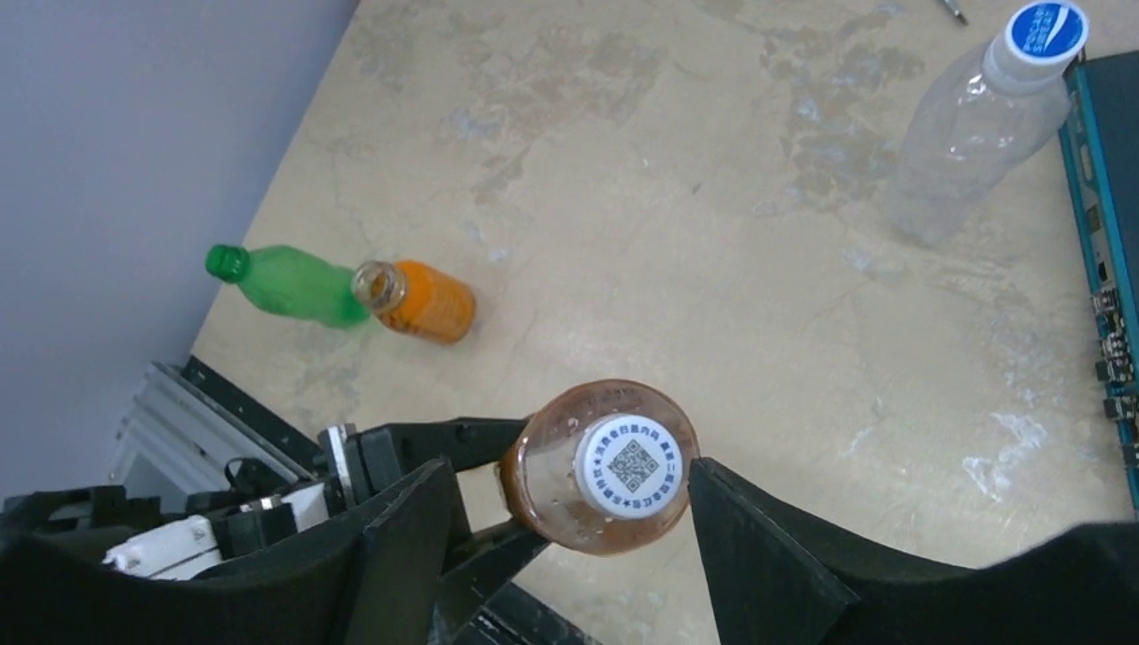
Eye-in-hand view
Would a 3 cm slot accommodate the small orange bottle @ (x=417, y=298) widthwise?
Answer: Nope
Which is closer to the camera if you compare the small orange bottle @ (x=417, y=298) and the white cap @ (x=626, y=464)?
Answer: white cap
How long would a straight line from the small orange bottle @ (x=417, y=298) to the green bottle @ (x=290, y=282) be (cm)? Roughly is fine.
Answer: 12
